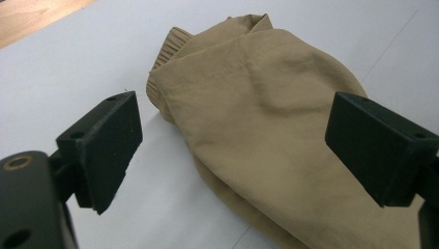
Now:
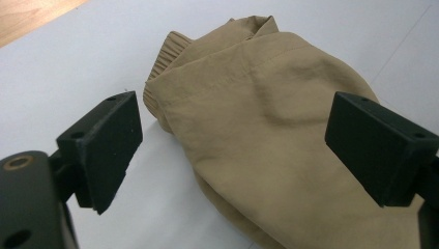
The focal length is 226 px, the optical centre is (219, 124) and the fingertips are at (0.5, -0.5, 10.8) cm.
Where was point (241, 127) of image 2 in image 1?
[238, 114]
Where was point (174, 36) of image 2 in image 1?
[176, 31]
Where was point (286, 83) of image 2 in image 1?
[279, 75]
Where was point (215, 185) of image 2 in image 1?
[215, 169]
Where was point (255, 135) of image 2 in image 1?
[251, 122]
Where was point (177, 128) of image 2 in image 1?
[178, 114]
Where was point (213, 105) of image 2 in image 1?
[212, 94]
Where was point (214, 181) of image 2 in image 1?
[214, 164]
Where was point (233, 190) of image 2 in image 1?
[231, 173]
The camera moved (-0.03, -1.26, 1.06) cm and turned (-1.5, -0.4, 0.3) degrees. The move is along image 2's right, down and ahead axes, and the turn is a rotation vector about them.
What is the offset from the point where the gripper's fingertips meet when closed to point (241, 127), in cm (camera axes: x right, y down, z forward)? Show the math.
In image 1: (238, 114)
Lens distortion: small
With the camera's turn undone = (238, 114) rotated by (1.5, 0.4, -0.3) degrees = (240, 108)
Disparity in y = 108 − 127 = -19 px
Pixels from centre = 108 − 124 = -16 px
Depth = (focal length × move down − pixels from centre × move ahead) ÷ disparity = (226 × (-1.26) − (-16) × 1.06) ÷ (-19) = (-284.76 − (-16.96)) ÷ (-19) = -267.8 ÷ (-19) = 14.1 cm
Right of the camera = (x − centre x) × depth ÷ focal length = (241 − 219) × 14.1 ÷ 226 = 1.4 cm
Down from the camera = (y − centre y) × depth ÷ focal length = (127 − 124) × 14.1 ÷ 226 = 0.2 cm
From the fingertips = (right, down, depth) − fingertips = (1.4, 0.2, 14.1) − (0.5, -0.5, 10.8) = (0.9, 0.7, 3.3) cm
Would the fingertips close on that exact spot? no
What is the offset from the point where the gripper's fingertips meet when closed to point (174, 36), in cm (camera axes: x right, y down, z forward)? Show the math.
In image 1: (176, 31)
Lens distortion: small
With the camera's turn undone = (176, 31) rotated by (1.5, 0.4, -0.3) degrees = (177, 24)
Disparity in y = 24 − 36 = -12 px
Pixels from centre = 24 − 124 = -100 px
Depth = (focal length × move down − pixels from centre × move ahead) ÷ disparity = (226 × (-1.26) − (-100) × 1.06) ÷ (-12) = (-284.76 − (-106)) ÷ (-12) = -178.76 ÷ (-12) = 14.9 cm
Right of the camera = (x − centre x) × depth ÷ focal length = (174 − 219) × 14.9 ÷ 226 = -3.0 cm
Down from the camera = (y − centre y) × depth ÷ focal length = (36 − 124) × 14.9 ÷ 226 = -5.8 cm
From the fingertips = (right, down, depth) − fingertips = (-3.0, -5.8, 14.9) − (0.5, -0.5, 10.8) = (-3.5, -5.3, 4.1) cm
Would the fingertips close on that exact spot? no
